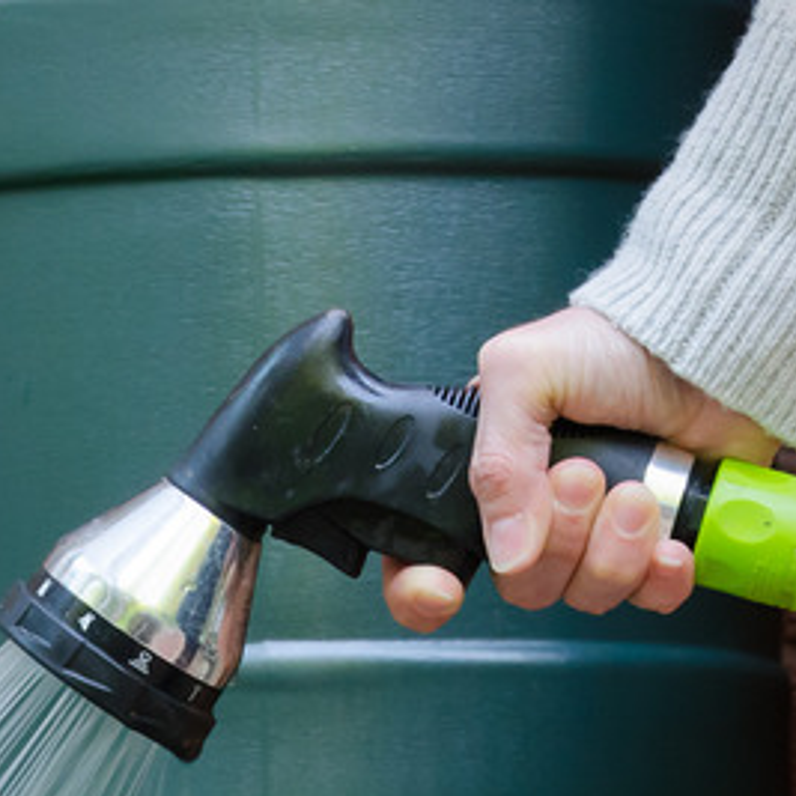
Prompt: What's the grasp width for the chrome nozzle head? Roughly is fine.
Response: about 6 cm

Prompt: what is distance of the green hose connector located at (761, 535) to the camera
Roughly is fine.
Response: about 100 cm

